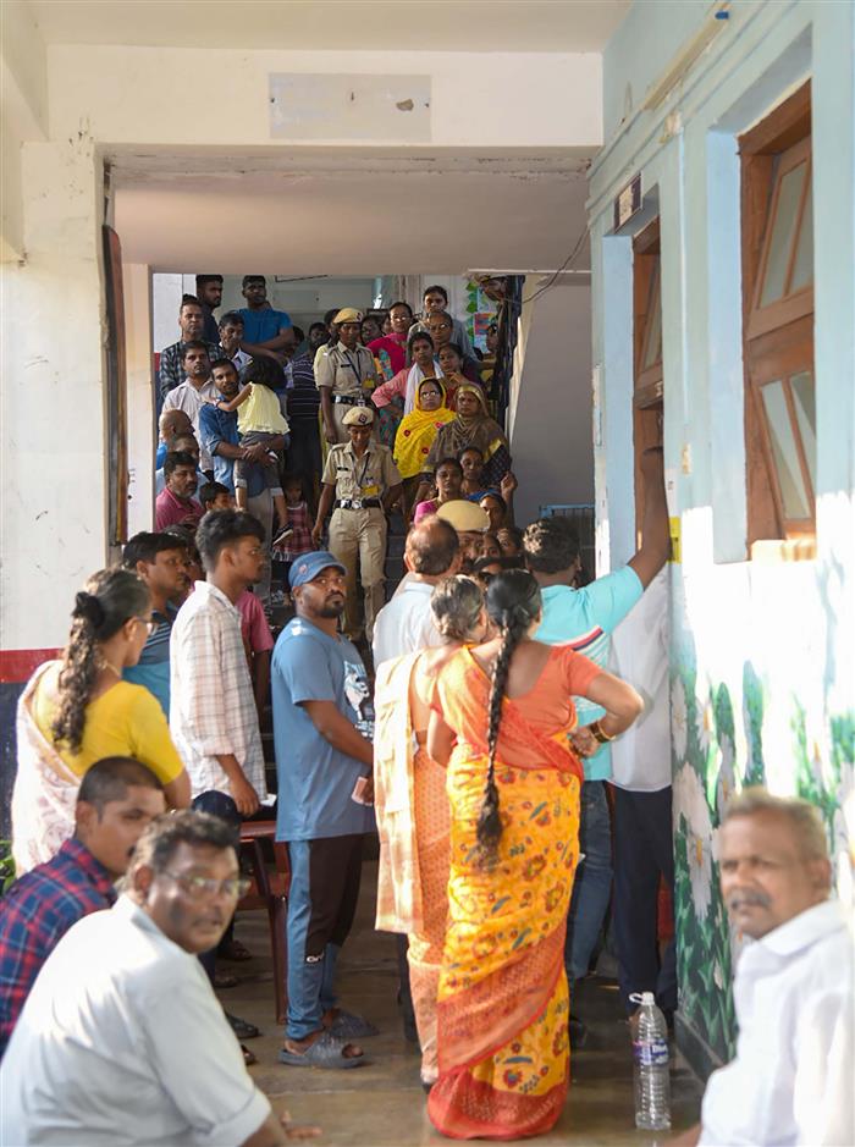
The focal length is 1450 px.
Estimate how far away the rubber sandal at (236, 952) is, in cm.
642.2
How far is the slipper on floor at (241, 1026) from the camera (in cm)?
537.9
